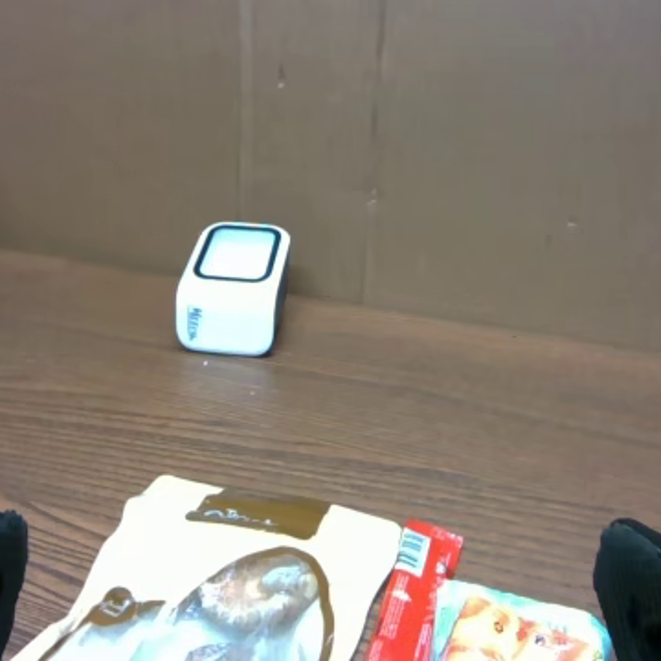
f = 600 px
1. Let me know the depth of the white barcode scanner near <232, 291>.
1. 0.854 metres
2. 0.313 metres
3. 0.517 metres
3.
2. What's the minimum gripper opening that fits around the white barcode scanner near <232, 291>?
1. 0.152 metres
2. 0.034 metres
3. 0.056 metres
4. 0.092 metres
4.
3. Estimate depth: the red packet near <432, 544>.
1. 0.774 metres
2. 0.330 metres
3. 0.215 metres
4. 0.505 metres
2.
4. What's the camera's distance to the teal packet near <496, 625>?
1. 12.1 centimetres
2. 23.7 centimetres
2.
